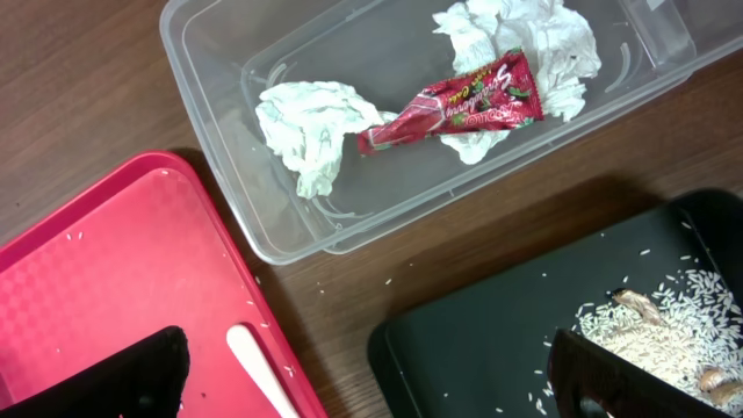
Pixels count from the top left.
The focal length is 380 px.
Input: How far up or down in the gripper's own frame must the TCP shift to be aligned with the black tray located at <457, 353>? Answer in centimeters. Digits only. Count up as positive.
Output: -15.8
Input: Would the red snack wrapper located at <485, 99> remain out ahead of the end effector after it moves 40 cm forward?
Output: no
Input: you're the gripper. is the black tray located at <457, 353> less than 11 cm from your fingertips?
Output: no
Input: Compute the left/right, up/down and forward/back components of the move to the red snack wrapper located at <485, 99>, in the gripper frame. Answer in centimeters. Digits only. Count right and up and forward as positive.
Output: (8.3, 3.0, 20.7)
